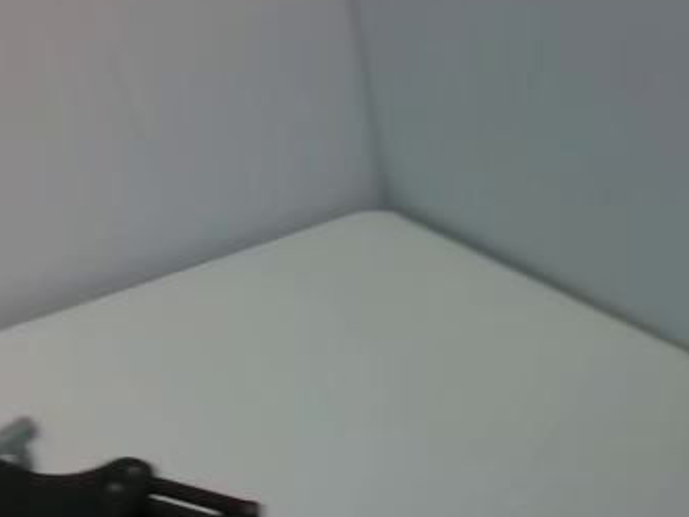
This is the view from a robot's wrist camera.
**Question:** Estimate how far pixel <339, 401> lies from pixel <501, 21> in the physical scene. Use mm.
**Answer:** Somewhere around 241 mm.

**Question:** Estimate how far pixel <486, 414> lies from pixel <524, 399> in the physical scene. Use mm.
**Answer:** Somewhere around 23 mm.

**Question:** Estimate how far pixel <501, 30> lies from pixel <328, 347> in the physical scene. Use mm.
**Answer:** Somewhere around 213 mm.

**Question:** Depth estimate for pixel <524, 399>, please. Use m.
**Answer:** Approximately 0.657 m.

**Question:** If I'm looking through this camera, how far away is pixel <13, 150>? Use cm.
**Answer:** 83.7 cm.

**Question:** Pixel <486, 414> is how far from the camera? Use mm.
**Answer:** Pixel <486, 414> sits about 650 mm away.

